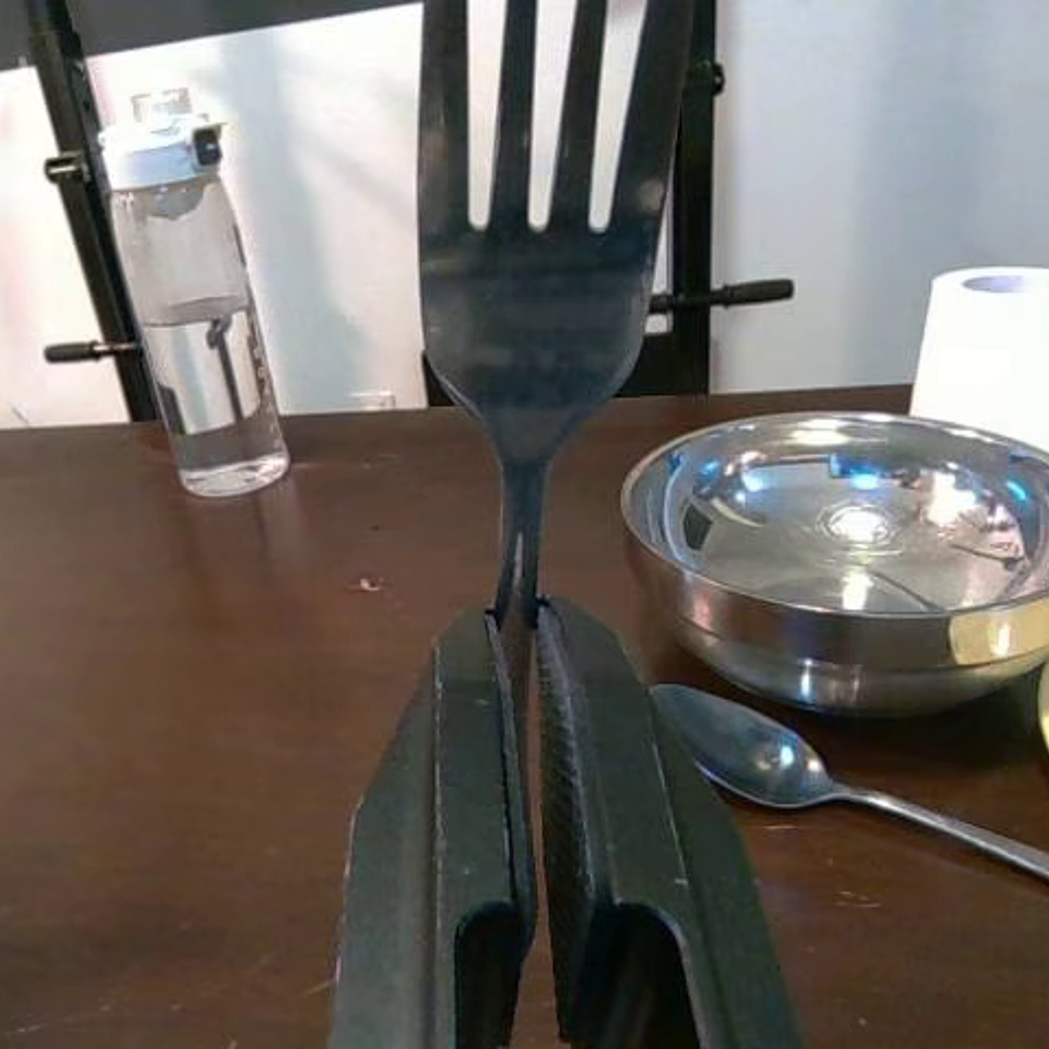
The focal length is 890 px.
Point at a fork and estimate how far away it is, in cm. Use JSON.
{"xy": [532, 311], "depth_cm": 11.4}
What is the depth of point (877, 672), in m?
0.256
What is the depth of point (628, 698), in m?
0.084
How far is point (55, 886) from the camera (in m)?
0.287
